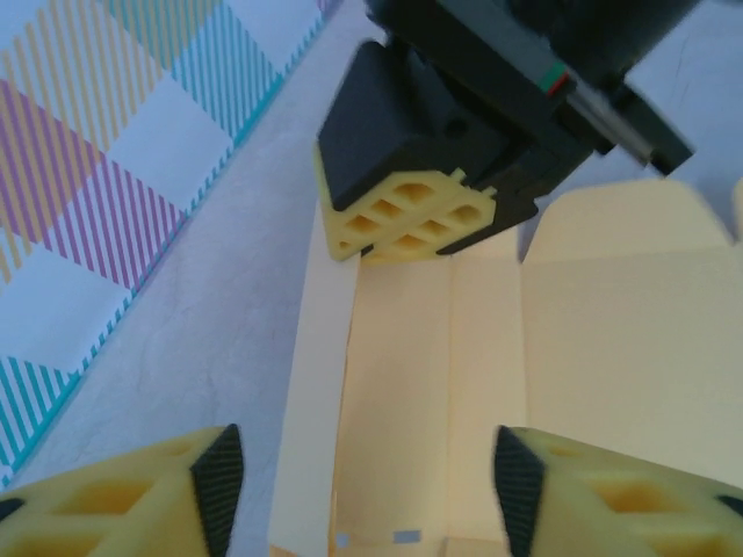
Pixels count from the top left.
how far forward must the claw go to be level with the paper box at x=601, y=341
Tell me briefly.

Approx. 12.6 cm.

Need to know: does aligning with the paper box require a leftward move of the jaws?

No.

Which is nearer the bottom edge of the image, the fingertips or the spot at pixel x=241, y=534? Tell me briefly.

The spot at pixel x=241, y=534 is closer to the bottom edge than the fingertips.

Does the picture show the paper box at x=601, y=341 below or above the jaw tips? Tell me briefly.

The paper box at x=601, y=341 appears above the jaw tips in the picture.

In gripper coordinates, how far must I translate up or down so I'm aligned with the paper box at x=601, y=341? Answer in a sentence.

Move the gripper 5.7 cm down.

